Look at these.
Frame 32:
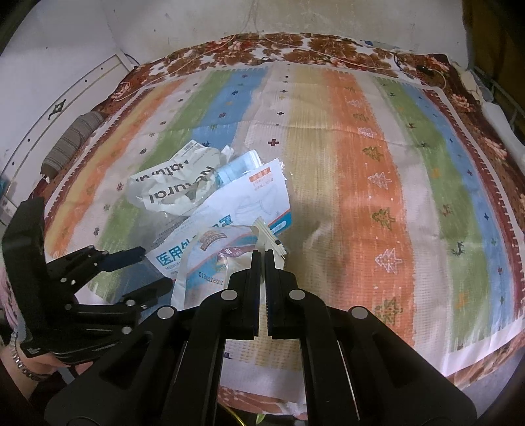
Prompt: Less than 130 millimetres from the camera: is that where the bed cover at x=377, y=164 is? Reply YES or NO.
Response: NO.

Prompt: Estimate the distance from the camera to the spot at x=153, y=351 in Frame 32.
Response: Roughly 43 millimetres.

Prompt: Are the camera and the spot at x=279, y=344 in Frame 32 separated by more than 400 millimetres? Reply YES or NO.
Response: NO.

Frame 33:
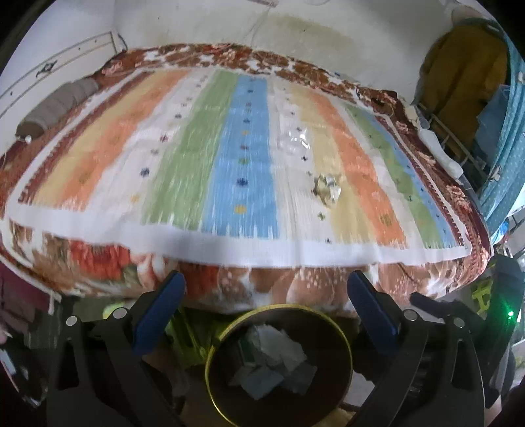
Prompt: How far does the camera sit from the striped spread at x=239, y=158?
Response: Roughly 395 millimetres.

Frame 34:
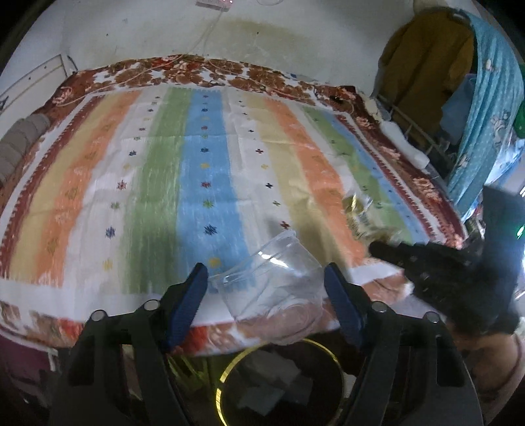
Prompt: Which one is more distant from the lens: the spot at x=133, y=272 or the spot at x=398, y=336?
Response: The spot at x=133, y=272.

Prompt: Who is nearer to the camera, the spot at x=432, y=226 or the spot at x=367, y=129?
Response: The spot at x=432, y=226.

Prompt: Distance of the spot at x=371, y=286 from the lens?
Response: Roughly 359 millimetres.

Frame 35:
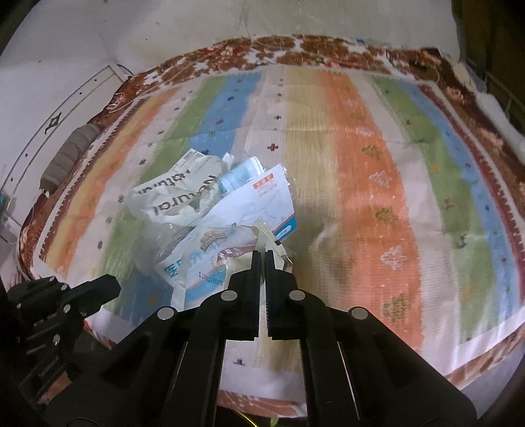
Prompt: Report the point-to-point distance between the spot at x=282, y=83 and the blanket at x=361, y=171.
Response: Roughly 393 millimetres.

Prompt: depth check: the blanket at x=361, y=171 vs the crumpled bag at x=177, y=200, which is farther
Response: The blanket.

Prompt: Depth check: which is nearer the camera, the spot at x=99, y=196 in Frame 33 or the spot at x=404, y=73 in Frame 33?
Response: The spot at x=99, y=196 in Frame 33.

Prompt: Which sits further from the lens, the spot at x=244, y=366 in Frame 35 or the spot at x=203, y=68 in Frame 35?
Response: The spot at x=203, y=68 in Frame 35.

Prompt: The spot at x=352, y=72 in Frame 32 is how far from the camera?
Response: Roughly 543 millimetres.

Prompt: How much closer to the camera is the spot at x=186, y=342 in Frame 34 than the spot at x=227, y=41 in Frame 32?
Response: 538 millimetres.

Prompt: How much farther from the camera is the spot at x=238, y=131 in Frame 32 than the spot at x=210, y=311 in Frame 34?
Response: 138 millimetres.

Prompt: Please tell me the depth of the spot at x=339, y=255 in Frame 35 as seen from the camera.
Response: Roughly 239 millimetres.

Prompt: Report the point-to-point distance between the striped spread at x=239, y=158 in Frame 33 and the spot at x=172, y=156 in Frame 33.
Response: Roughly 136 millimetres.

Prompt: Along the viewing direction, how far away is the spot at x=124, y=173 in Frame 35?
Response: Roughly 420 millimetres.

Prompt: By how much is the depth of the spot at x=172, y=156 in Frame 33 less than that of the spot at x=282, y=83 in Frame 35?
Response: 166 millimetres.

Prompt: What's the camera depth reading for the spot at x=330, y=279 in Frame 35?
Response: Roughly 222 millimetres.

